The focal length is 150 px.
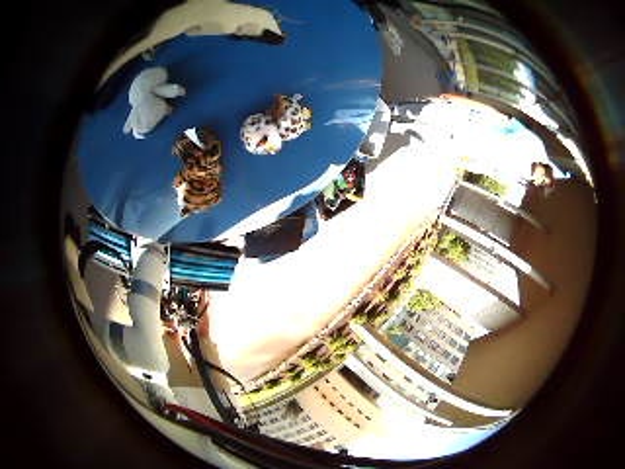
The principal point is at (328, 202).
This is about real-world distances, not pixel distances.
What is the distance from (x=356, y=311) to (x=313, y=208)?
4926 mm

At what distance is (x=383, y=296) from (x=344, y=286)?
2.658 meters

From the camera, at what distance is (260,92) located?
0.256 metres

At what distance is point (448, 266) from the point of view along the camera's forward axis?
5.040m

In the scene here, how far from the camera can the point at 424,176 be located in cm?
363.1

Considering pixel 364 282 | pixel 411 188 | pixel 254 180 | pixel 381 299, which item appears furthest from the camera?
pixel 381 299

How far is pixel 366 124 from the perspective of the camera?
49.7cm

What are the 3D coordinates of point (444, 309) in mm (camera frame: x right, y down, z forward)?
(4852, 3750, 4206)

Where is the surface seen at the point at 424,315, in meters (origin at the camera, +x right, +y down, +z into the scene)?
(4.182, 4.105, 4.623)

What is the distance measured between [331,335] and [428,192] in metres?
5.947

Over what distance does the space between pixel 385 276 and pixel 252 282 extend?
4435mm

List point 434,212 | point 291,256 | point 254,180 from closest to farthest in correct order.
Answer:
point 254,180, point 291,256, point 434,212

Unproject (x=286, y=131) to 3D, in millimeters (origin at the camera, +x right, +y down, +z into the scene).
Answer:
(-81, -180, 280)

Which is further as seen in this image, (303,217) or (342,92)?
(303,217)

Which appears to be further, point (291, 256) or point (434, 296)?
point (434, 296)

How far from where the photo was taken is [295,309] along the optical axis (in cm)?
238.9

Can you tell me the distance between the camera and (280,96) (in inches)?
8.91

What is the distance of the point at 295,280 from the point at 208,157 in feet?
7.134

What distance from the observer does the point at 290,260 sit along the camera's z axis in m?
1.876

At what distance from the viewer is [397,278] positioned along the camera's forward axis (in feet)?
16.078

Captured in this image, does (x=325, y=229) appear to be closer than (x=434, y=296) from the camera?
Yes

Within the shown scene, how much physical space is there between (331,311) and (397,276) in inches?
114.67

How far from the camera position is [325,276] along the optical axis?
2.537 m
